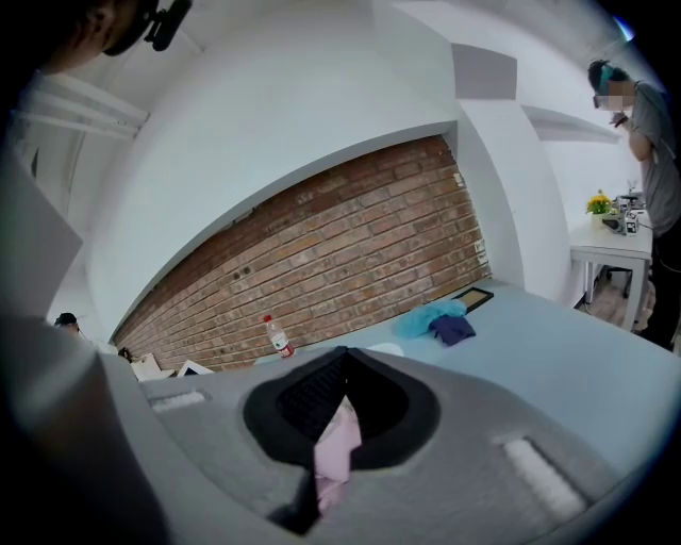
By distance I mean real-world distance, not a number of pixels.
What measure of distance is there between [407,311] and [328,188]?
61.8 cm

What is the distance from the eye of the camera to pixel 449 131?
0.483 metres

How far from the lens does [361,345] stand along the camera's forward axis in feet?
1.889

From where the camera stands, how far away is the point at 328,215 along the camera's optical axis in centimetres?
63.3

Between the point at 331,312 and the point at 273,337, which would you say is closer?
the point at 273,337

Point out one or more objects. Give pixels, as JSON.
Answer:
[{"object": "person", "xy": [642, 118]}]

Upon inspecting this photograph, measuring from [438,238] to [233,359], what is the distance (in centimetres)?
127.4

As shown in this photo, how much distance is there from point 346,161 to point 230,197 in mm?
481

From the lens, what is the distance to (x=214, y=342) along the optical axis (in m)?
0.782

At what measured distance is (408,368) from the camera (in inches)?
2.74

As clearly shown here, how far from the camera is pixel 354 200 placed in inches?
24.29

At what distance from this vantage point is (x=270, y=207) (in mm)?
643

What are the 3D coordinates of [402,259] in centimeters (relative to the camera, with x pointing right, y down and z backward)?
(24.2, -3.2, -63.6)

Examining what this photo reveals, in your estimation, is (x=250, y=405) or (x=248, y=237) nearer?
(x=250, y=405)

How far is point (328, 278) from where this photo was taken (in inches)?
26.36

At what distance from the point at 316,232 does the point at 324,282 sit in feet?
0.693

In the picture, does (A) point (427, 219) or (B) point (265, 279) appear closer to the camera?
(A) point (427, 219)

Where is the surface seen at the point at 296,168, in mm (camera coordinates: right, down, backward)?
(-159, -331, -481)
